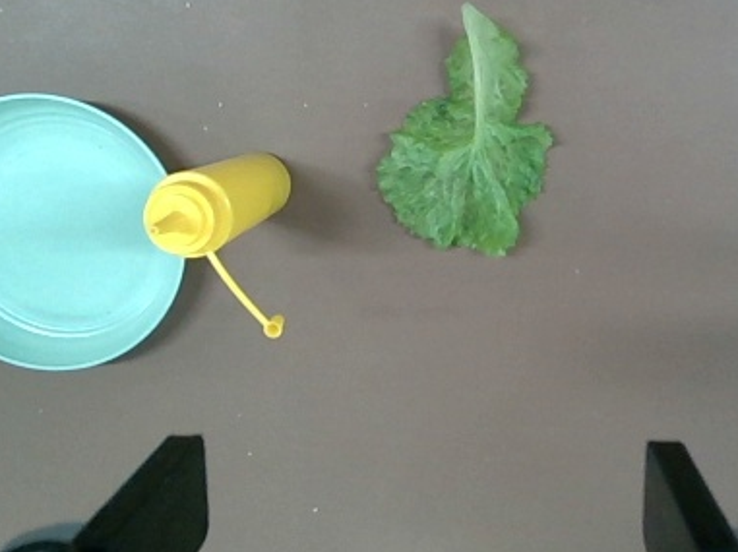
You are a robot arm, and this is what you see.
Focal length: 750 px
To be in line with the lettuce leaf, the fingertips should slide 1.0cm to the right.
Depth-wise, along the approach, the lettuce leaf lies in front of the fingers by 36.5cm.
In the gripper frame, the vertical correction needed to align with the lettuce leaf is 4.0cm up.
